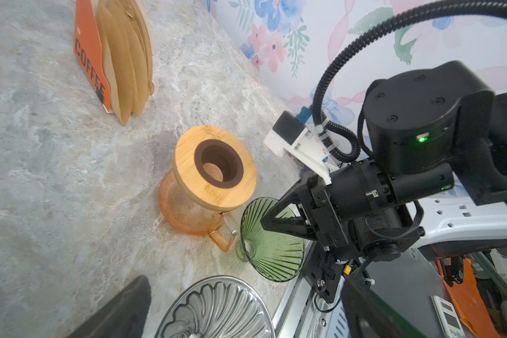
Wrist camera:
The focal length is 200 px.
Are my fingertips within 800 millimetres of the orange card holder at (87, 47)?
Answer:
Yes.
